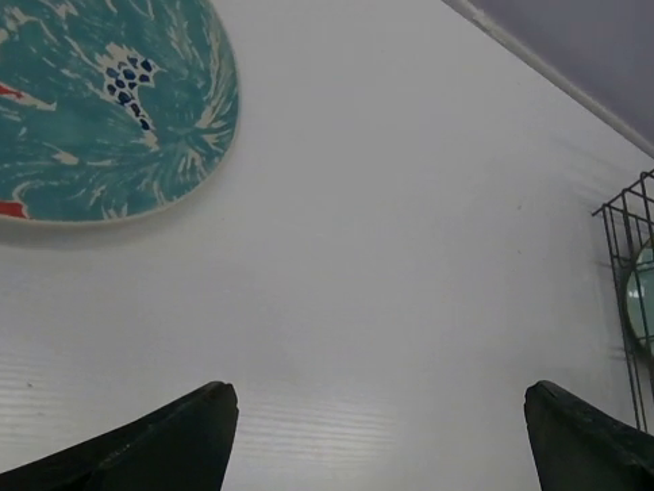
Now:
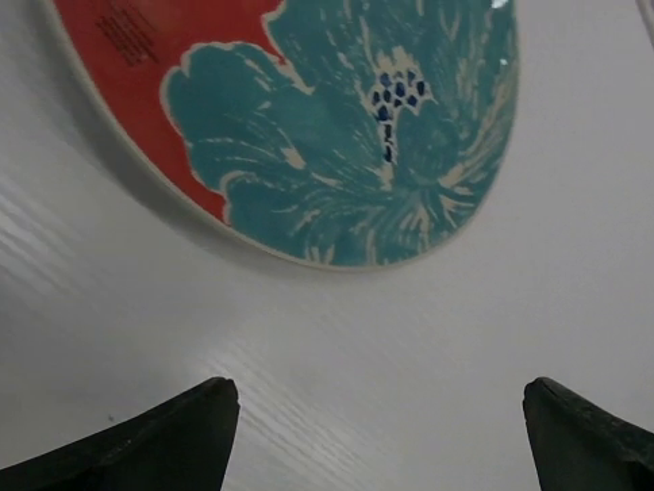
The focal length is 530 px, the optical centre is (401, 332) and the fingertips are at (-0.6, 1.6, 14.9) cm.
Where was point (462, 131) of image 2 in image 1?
[198, 82]
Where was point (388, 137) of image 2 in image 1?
[138, 112]
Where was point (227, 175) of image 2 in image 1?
[16, 188]
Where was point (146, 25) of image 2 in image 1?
out of view
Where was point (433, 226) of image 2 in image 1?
[204, 159]
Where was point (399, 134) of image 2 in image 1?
[145, 107]
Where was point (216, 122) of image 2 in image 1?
out of view
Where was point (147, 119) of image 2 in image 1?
out of view
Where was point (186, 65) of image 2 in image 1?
out of view
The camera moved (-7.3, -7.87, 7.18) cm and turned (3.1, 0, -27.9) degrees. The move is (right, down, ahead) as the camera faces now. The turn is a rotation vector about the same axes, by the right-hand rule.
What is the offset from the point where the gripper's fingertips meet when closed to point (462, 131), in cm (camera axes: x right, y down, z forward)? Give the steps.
Match in image 1: (198, 82)
Lens distortion: small
With the camera's turn undone = (198, 82) rotated by (-3.1, 0, 27.9) degrees = (334, 52)
Parallax in x = 334 - 462 = -128 px
Pixels from centre = 334 - 401 = -67 px
Depth = (focal length * move right - pixels from centre * move ahead) / parallax = (530 * (-7.3) - (-67) * 7.18) / (-128) = (-3869 - (-481.06)) / (-128) = -3387.94 / (-128) = 26.5 cm
Right of the camera = (x - centre x) * depth / focal length = (462 - 401) * 26.5 / 530 = 3.0 cm
Down from the camera = (y - centre y) * depth / focal length = (131 - 332) * 26.5 / 530 = -10.1 cm
From the fingertips = (right, down, depth) - fingertips = (3.0, -10.1, 26.5) - (-0.6, 1.6, 14.9) = (3.6, -11.7, 11.6) cm
Between the fingers? no
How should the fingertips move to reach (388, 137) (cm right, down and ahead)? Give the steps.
Match in image 1: (138, 112)
Lens distortion: small
With the camera's turn undone = (138, 112) rotated by (-3.1, 0, 27.9) degrees = (268, 50)
Parallax in x = 268 - 388 = -120 px
Pixels from centre = 268 - 401 = -133 px
Depth = (focal length * move right - pixels from centre * move ahead) / parallax = (530 * (-7.3) - (-133) * 7.18) / (-120) = (-3869 - (-954.94)) / (-120) = -2914.06 / (-120) = 24.3 cm
Right of the camera = (x - centre x) * depth / focal length = (388 - 401) * 24.3 / 530 = -0.6 cm
Down from the camera = (y - centre y) * depth / focal length = (137 - 332) * 24.3 / 530 = -8.9 cm
From the fingertips = (right, down, depth) - fingertips = (-0.6, -8.9, 24.3) - (-0.6, 1.6, 14.9) = (0.0, -10.5, 9.4) cm
Between the fingers? no
